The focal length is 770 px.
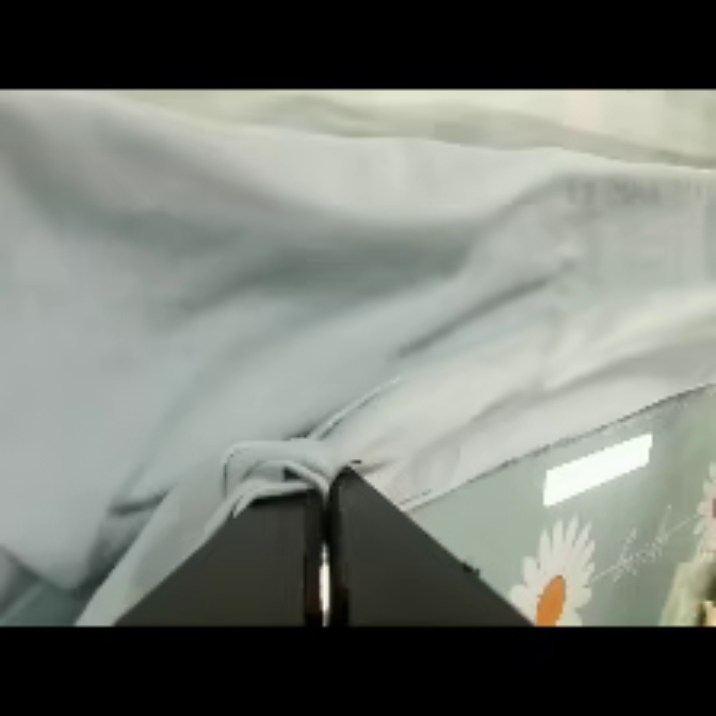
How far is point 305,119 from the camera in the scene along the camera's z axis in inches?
11.78

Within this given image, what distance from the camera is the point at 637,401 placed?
0.542m

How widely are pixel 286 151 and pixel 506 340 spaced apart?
18.1 cm

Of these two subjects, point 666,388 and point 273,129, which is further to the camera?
point 666,388

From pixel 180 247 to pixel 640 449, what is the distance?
0.426 m

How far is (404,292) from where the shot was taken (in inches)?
13.78

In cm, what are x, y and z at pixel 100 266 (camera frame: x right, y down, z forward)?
(-7.6, -3.4, 25.0)

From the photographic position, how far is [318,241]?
304 mm

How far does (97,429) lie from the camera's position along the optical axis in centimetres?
25.7

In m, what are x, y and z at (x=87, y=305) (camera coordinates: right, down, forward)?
(-0.080, -0.021, 0.249)

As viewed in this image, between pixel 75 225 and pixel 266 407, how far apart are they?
104 mm

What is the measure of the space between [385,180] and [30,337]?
0.164 meters

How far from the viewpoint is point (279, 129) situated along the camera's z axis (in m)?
0.291

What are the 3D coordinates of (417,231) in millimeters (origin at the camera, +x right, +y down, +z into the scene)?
(37, -62, 341)

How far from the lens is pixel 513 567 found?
0.468 m

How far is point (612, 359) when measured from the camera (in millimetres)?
490

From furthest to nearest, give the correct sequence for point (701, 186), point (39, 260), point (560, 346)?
point (701, 186), point (560, 346), point (39, 260)

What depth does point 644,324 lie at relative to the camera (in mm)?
512

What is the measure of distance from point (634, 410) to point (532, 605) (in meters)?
0.157

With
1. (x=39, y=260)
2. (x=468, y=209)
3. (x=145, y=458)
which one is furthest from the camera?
(x=468, y=209)

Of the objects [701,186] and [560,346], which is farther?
[701,186]
